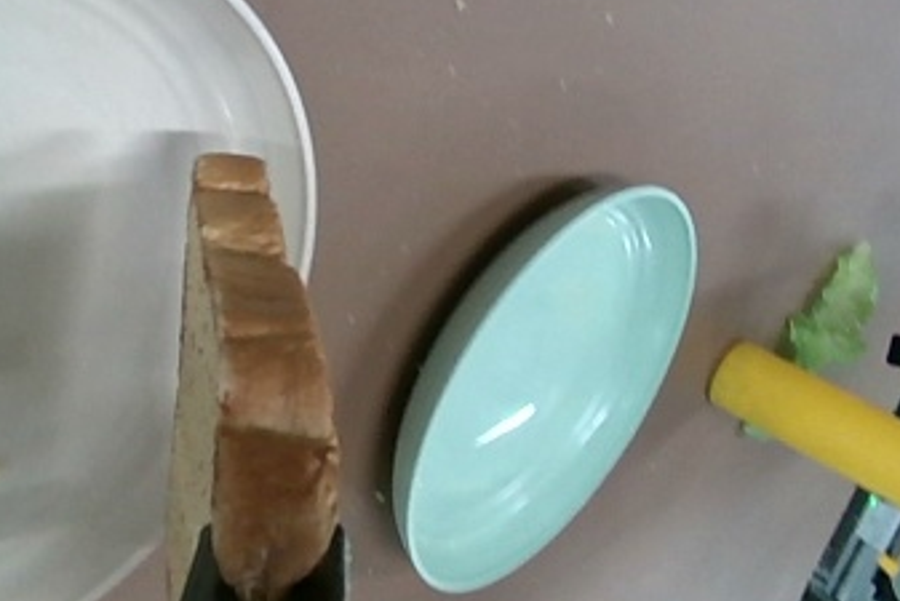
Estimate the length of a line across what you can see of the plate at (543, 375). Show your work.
Actual span ~ 19.9 cm
Opposite edges: (425, 581), (648, 189)
Apparent span = sqrt((648 - 425)**2 + (581 - 189)**2) = 451 px
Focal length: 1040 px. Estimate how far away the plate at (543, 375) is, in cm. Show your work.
Distance = focal length * actual span / apparent span = 1040 * 19.9 / 451 = 45.9 cm
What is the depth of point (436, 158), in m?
0.374
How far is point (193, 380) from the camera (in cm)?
18.4
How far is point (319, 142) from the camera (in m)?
0.326
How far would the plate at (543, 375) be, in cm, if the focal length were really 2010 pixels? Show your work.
Distance = focal length * actual span / apparent span = 2010 * 19.9 / 451 = 88.7 cm
